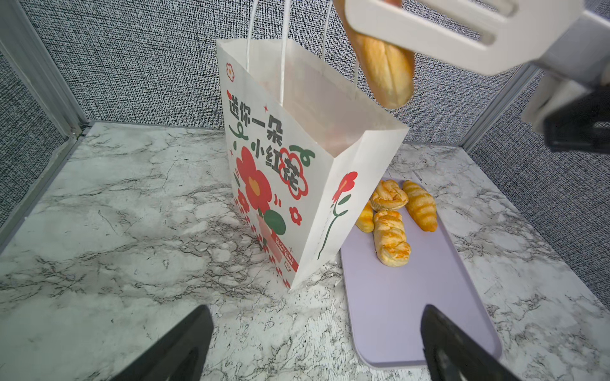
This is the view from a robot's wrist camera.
Depth order question: does the paper bag at column 264, row 132 come after the purple tray at column 412, row 297 going away from the camera?
1: Yes 2: No
2
distance the marble bench at column 115, row 214 and the purple tray at column 412, row 297
1: 0.542 metres 2: 0.344 metres
1
When you look at this photo, can you tell me which of the two, point column 199, row 206 or point column 122, row 261, is positioned farther away from the camera that took it?
1: point column 199, row 206 2: point column 122, row 261
1
Tell me the distance from the camera to the marble bench at column 115, row 214.
1: 0.704 metres 2: 0.367 metres 3: 1.348 metres
2
Now determine: point column 114, row 235 or point column 220, row 156, which is farther from the camera?
1: point column 114, row 235 2: point column 220, row 156
2
Need to know if point column 304, row 159 is further from the camera than point column 406, row 86.
1: Yes 2: No
1
